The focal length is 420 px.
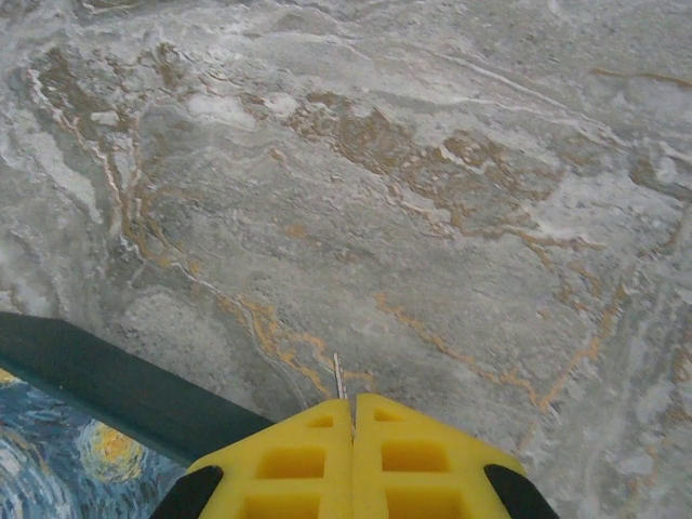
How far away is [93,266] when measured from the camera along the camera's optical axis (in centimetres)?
19.3

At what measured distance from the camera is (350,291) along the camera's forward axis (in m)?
0.173

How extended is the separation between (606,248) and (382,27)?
0.143m

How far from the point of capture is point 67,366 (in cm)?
15.4

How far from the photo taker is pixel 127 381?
15.7 centimetres

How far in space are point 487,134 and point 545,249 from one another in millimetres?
55

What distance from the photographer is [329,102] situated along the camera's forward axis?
0.198m

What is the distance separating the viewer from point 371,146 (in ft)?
0.618

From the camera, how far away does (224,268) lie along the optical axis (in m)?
0.184

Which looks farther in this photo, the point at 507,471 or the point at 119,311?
the point at 119,311

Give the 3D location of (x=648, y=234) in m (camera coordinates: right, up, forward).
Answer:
(0.116, 0.010, 0.161)

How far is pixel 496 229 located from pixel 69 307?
0.190m

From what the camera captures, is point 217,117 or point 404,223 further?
point 217,117

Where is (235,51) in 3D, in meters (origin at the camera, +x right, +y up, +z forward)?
(-0.058, 0.106, 0.214)

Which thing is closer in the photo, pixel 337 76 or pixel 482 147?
pixel 482 147

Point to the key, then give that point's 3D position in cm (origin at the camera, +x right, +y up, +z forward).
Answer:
[338,378], at (-0.4, -4.7, 16.4)

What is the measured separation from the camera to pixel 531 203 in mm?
171

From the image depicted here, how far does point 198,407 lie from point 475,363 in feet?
0.343
